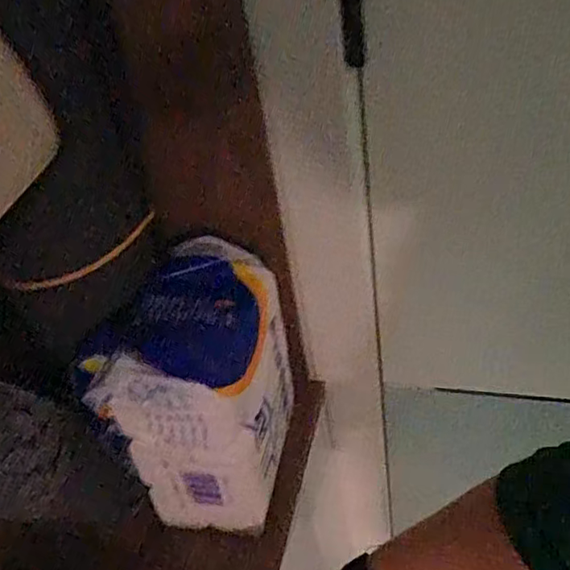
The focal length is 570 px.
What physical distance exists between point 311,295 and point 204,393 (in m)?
0.228

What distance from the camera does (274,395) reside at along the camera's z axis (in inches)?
21.30

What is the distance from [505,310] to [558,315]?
2.04 inches

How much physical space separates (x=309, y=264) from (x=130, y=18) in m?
0.285

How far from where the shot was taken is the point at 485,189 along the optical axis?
0.490m

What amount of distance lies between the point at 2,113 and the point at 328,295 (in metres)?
0.375

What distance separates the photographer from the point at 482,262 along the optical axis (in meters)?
0.570

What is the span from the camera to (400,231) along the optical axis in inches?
21.54

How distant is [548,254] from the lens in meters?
0.549

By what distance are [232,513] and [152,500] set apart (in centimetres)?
7.6

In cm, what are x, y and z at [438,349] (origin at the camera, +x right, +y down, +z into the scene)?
(17.4, 7.3, 64.7)

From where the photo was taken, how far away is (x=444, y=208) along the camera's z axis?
0.514 m

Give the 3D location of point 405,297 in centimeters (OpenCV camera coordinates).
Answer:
(13.0, 1.3, 61.5)

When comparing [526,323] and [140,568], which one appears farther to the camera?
[526,323]

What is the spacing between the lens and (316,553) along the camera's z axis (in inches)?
31.40

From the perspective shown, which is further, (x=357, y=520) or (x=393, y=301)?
(x=357, y=520)

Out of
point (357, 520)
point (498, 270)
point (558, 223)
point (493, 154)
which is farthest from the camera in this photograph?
point (357, 520)

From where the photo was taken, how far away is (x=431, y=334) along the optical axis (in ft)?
2.098

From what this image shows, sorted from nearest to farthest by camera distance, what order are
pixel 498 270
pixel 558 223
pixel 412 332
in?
1. pixel 558 223
2. pixel 498 270
3. pixel 412 332

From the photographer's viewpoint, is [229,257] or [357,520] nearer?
[229,257]

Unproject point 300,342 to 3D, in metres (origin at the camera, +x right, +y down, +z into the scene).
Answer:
(0.018, 0.066, 0.660)

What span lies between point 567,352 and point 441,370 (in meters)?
0.133

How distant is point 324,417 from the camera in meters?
0.722
